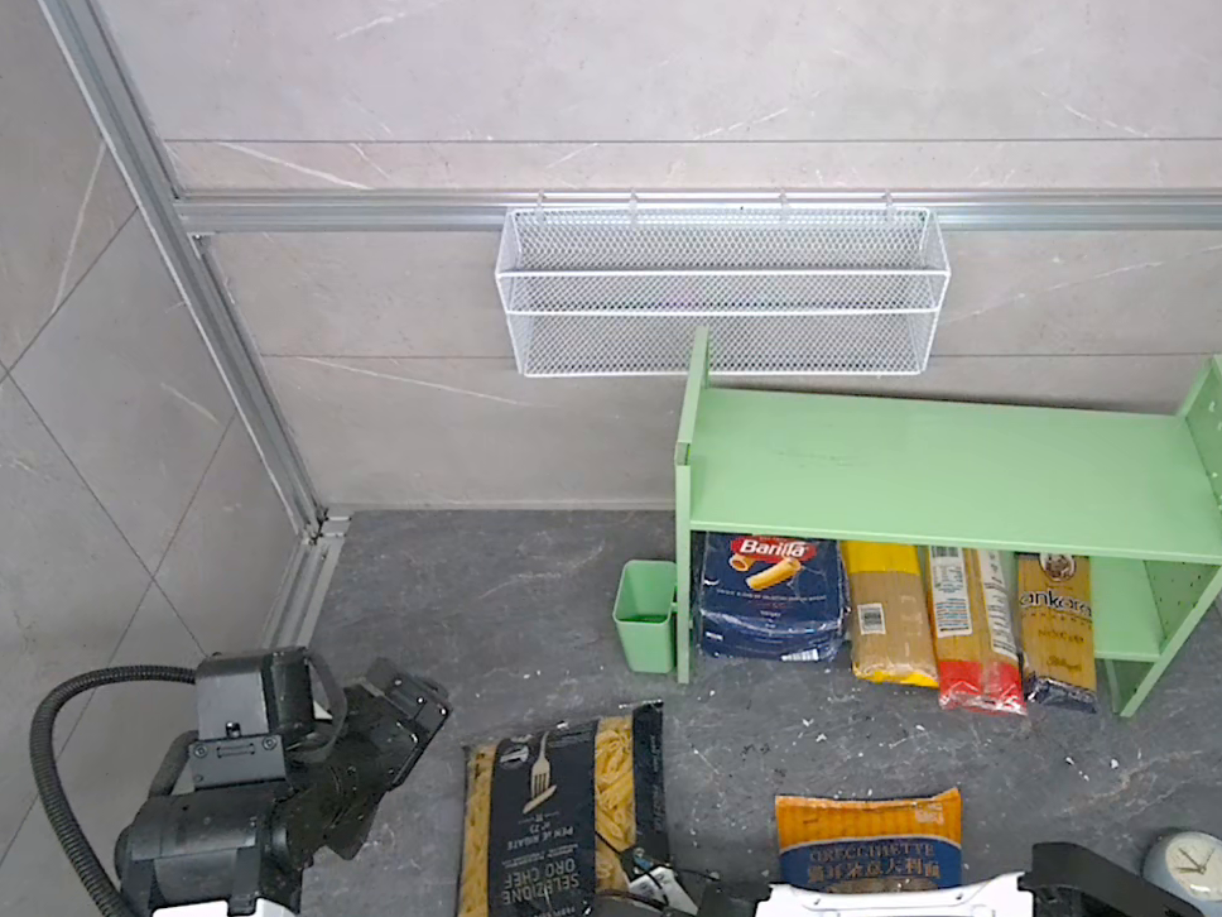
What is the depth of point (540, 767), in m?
0.90
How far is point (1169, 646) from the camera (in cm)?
91.7
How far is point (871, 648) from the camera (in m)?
0.89
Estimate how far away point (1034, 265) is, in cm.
99.8
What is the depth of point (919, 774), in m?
0.98
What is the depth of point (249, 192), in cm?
92.3
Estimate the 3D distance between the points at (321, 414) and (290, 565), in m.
0.23
